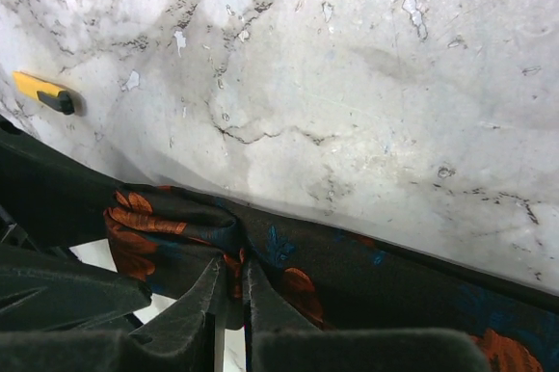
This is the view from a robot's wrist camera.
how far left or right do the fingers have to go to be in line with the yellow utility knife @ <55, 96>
Left by 10.9 cm.

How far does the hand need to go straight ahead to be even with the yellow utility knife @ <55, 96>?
11.3 cm.

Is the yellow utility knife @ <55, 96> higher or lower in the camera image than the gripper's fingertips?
Higher.

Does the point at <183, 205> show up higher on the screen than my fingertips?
Yes.

